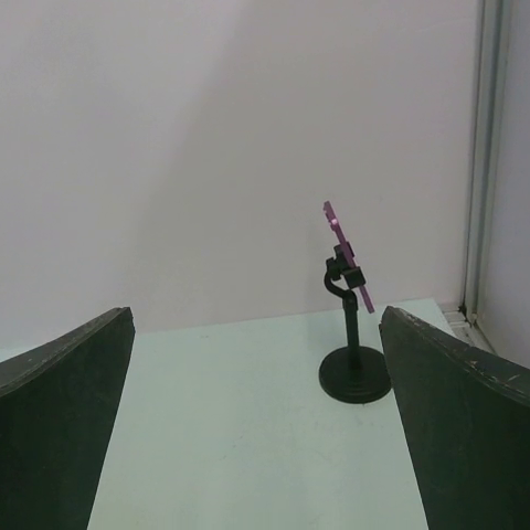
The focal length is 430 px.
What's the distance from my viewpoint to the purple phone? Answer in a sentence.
It's about 523 mm away.
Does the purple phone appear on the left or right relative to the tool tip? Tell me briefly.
Right, judging by the image.
